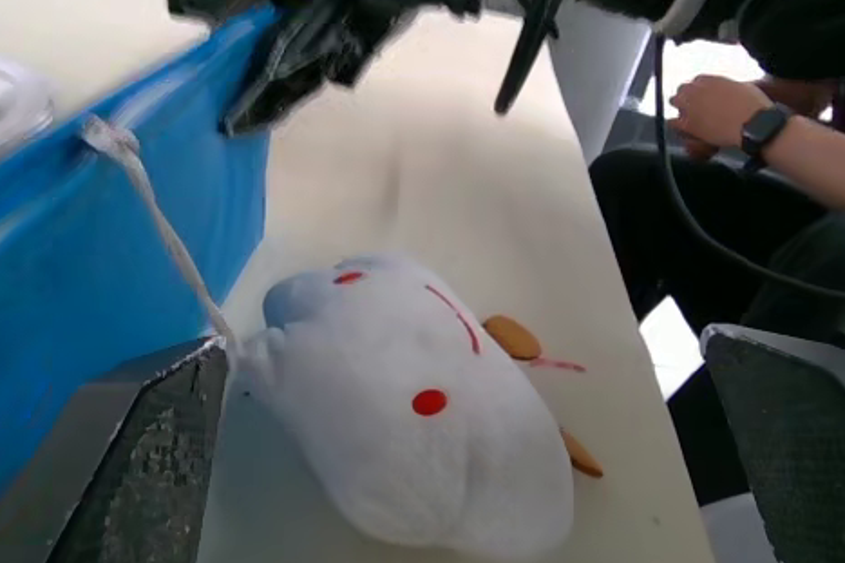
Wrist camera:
Edge to edge, how wide is the white plush toy at pixel column 429, row 438?
(A) 9.2 cm
(B) 4.0 cm
(C) 13.9 cm
(D) 6.1 cm
(D) 6.1 cm
What's the span of the white plush toy at pixel column 429, row 438 along its longest direction?
(A) 9.0 cm
(B) 5.7 cm
(A) 9.0 cm
In this picture, how far from the camera is the white plush toy at pixel column 429, row 438?
(A) 7.6 cm
(B) 16.5 cm
(B) 16.5 cm
